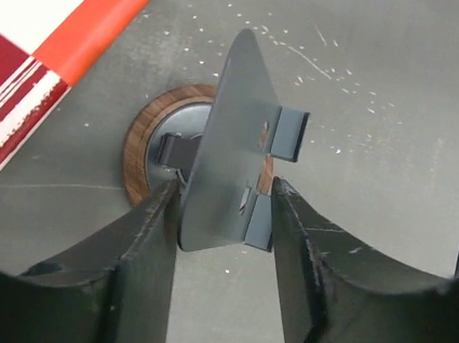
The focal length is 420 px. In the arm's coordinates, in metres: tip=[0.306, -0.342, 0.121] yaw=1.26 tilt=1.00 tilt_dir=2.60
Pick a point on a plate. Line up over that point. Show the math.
Plate: pixel (221, 190)
Going straight down, the gripper lands at: (224, 190)
Gap right in the picture ~ -0.006 m
Gap up in the picture ~ 0.001 m
Picture right, in the arm's axes = (cos(yaw), sin(yaw)) = (cos(1.26), sin(1.26)) = (0.306, 0.952)
Picture up, in the arm's axes = (-sin(yaw), cos(yaw)) = (-0.952, 0.306)
Move = gap right * picture right + gap up * picture up = -0.006 * (0.306, 0.952) + 0.001 * (-0.952, 0.306) = (-0.003, -0.005) m
Target = tip + move = (0.306, -0.342) + (-0.003, -0.005) = (0.303, -0.347) m
Length of the move = sqrt((-0.003)**2 + (-0.005)**2) = 0.006 m
Already lined up (within 0.02 m)? 0.006 < 0.02, so yes
